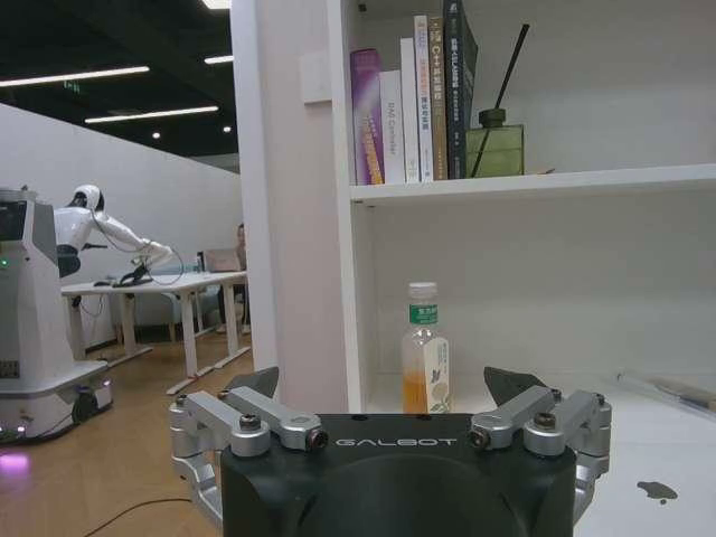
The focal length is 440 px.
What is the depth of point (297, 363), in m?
0.908
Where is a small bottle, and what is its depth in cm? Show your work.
Pixel: (426, 360)
Endpoints: (401, 348), (447, 347)
Span in the image = sqrt((447 - 401)^2 + (348 - 347)^2) = 46 px
Physical span: about 6.5 cm
Depth = focal length * physical span / span in the image = 440 * 6.5 / 46 = 62.2 cm
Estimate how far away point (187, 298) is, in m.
3.091
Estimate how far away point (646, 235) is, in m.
0.777
